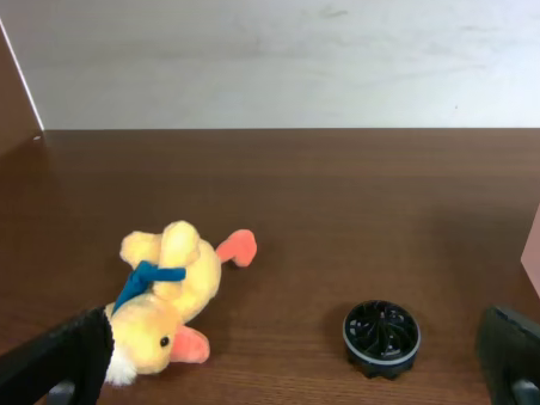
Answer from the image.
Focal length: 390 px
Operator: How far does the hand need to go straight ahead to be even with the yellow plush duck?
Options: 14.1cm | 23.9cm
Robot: 14.1cm
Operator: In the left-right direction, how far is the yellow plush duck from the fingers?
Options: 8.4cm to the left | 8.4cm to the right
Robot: 8.4cm to the left
